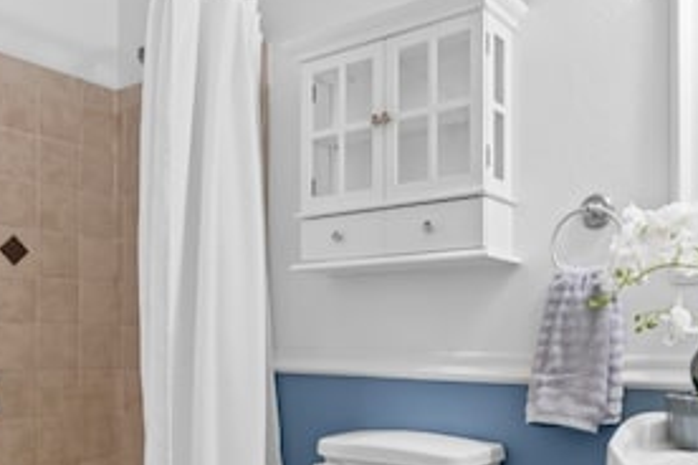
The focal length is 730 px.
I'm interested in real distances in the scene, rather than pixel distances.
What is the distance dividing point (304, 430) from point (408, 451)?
518 mm

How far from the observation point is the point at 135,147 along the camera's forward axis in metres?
2.67

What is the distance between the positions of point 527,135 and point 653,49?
304 millimetres

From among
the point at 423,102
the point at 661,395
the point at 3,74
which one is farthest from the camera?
the point at 3,74

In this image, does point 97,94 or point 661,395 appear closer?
point 661,395

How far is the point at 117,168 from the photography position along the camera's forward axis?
8.68 feet

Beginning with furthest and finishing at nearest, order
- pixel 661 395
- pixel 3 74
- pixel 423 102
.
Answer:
pixel 3 74 → pixel 423 102 → pixel 661 395

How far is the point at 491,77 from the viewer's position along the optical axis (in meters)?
1.65

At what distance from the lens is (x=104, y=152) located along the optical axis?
2622mm

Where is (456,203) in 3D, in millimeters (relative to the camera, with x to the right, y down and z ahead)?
(239, -55, 1634)

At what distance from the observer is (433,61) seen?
1.72m

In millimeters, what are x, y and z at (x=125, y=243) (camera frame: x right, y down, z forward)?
(-781, 55, 2608)

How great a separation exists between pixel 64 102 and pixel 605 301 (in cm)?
189

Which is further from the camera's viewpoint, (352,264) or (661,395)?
(352,264)

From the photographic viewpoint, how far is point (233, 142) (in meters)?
1.89

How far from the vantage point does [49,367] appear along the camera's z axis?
2354mm

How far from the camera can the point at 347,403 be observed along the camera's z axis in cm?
191

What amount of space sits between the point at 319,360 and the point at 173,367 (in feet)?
1.42

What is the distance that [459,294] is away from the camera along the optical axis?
5.73 ft

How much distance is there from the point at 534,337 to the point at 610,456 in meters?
0.50

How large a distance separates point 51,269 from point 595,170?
5.65ft

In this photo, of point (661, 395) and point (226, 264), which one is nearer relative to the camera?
point (661, 395)

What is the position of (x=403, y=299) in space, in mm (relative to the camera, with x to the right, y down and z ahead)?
(140, 179, 1852)
